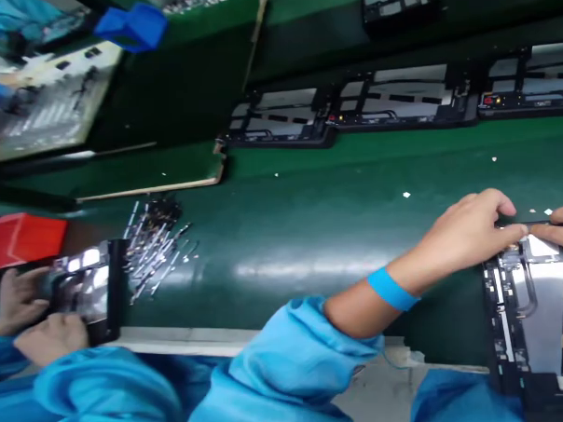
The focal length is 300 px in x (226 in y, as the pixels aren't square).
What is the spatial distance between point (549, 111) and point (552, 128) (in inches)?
1.24

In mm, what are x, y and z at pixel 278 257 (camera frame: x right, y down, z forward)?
(-5, 100, 542)

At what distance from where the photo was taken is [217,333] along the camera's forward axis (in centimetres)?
57.6

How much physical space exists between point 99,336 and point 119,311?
0.06 m

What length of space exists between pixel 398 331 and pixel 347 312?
17.1 cm

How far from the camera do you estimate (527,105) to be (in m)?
0.32

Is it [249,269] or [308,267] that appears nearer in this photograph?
[308,267]

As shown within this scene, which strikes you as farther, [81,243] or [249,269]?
[81,243]

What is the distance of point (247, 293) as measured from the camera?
21.90 inches

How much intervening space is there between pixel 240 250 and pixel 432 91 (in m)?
0.47

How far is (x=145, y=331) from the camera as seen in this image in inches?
27.04

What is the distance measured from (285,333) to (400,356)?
0.603 ft

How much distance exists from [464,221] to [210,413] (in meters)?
0.28

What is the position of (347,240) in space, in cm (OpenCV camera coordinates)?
(9.0, 5.8, 46.6)

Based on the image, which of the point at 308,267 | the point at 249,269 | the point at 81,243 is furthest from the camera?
the point at 81,243

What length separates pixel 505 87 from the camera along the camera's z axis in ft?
1.16

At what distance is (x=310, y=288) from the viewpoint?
48.2 centimetres

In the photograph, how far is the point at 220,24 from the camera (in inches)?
35.15

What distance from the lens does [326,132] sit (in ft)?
1.82

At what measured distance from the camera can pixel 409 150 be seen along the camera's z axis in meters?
0.45

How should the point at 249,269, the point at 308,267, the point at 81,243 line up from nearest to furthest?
the point at 308,267
the point at 249,269
the point at 81,243

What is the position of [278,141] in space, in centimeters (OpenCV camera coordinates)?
(-0.1, -16.3, 61.2)
